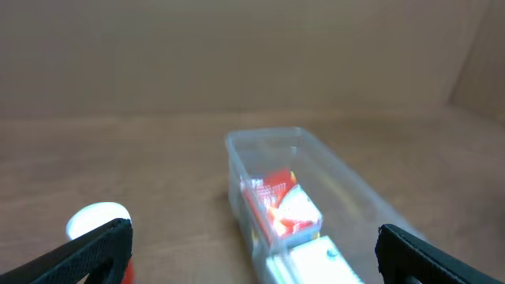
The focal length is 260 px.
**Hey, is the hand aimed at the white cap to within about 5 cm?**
no

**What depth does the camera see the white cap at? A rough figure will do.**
17 cm

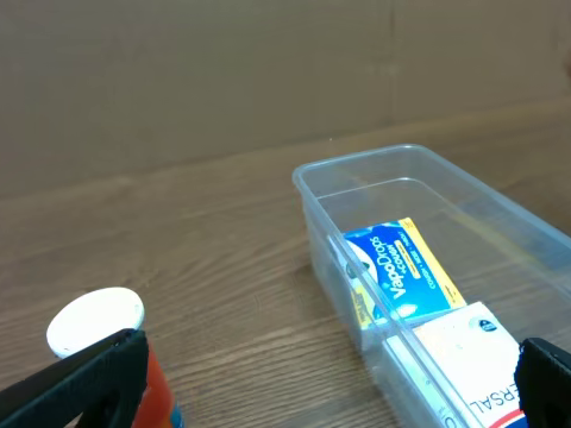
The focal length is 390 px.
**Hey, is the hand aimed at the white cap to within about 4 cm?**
no

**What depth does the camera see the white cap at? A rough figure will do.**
15 cm

